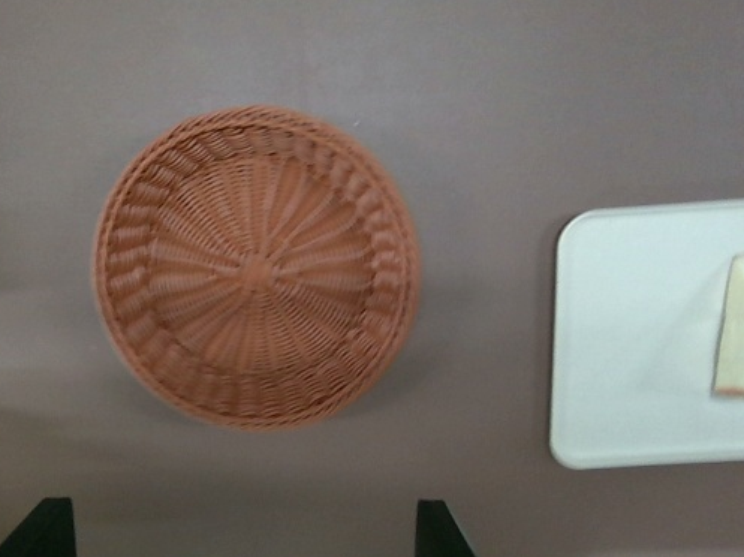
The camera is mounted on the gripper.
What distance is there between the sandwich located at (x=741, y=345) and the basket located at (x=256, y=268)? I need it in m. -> 0.485
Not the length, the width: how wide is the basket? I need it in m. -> 0.294
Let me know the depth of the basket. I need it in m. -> 0.561
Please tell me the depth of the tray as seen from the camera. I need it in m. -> 0.572
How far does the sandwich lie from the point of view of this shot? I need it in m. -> 0.571
